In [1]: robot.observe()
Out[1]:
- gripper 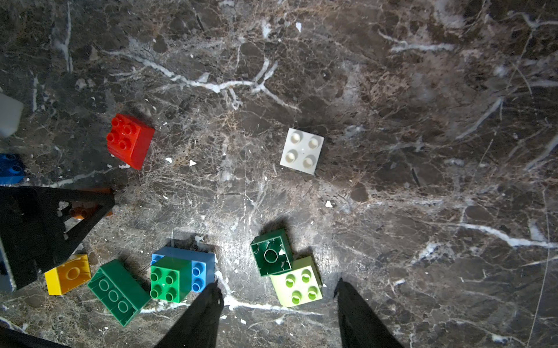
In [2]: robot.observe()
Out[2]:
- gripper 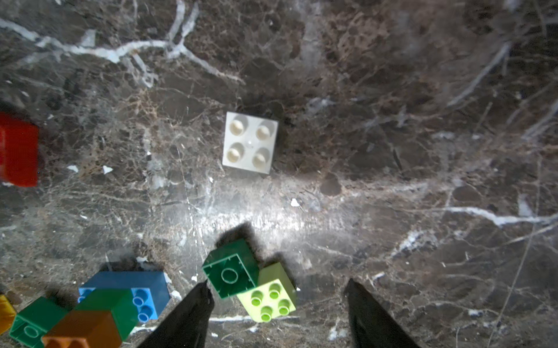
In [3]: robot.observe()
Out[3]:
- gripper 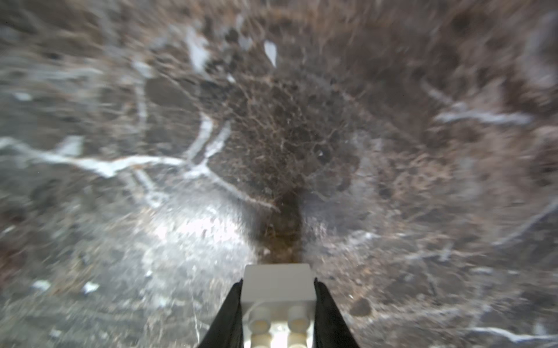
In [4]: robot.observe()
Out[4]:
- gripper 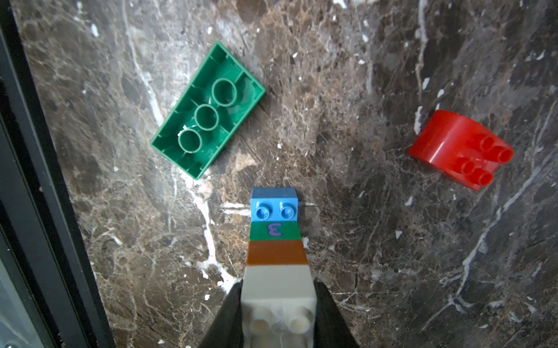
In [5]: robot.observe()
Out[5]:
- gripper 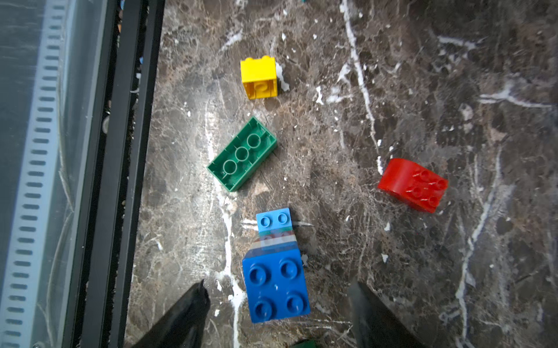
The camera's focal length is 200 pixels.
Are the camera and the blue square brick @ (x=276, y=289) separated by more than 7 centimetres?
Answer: Yes
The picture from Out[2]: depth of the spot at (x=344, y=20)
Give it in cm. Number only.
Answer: 11.9
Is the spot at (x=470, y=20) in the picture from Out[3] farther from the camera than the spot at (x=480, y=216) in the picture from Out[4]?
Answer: No
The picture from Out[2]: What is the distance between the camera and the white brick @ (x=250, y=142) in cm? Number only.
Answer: 12.3
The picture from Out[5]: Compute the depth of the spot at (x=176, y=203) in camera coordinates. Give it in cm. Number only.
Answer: 20.5
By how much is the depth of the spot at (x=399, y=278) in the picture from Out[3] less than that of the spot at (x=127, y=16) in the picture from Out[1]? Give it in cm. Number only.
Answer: 8.2
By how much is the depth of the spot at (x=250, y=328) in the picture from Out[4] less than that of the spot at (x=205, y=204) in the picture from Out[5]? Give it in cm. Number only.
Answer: 12.9
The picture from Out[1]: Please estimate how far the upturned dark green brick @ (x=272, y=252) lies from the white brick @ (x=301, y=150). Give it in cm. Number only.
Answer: 9.5
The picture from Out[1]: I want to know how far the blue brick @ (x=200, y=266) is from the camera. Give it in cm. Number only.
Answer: 20.2
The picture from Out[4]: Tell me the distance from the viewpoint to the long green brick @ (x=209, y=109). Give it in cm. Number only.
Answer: 11.1
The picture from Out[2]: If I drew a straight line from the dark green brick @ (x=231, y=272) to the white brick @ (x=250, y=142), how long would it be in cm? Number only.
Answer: 9.8
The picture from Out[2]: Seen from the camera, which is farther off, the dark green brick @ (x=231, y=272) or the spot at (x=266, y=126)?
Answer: dark green brick @ (x=231, y=272)
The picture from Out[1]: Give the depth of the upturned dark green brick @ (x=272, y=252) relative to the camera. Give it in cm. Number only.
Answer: 19.0
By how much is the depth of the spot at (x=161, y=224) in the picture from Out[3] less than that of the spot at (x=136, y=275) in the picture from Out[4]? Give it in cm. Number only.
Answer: 5.7
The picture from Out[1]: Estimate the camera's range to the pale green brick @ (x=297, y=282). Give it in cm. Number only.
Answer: 18.5
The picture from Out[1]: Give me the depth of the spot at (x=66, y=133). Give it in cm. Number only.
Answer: 23.8
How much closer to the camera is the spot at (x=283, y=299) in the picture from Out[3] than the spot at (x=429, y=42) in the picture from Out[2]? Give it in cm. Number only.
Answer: 4.2
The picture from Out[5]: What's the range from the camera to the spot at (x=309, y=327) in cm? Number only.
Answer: 19.3
